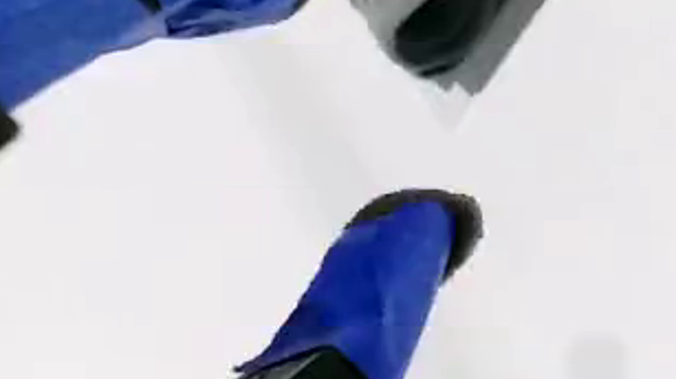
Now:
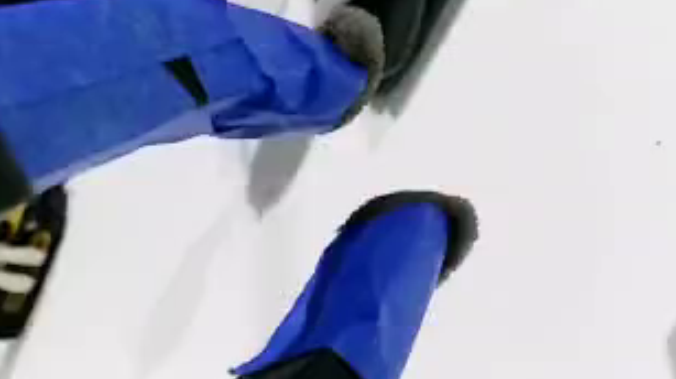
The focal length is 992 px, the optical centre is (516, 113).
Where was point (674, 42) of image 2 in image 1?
out of view
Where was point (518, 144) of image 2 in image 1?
out of view
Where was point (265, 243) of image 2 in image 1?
[281, 94]
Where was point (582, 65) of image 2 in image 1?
out of view
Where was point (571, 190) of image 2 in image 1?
out of view
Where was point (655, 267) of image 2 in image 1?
out of view
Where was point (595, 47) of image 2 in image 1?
out of view
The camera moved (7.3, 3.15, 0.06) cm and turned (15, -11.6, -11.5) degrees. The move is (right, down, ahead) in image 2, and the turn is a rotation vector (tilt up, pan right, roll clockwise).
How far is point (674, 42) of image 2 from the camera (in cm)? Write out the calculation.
Same point in image 1: out of view, so can't triangulate
Estimated depth ≈ 20.6 cm
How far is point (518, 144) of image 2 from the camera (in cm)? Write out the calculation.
Same point in image 1: out of view, so can't triangulate
Estimated depth ≈ 24.3 cm
